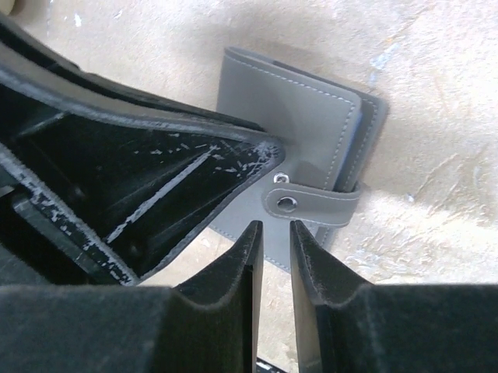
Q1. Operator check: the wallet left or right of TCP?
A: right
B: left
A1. A

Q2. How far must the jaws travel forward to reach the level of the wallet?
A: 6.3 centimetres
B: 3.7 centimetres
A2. B

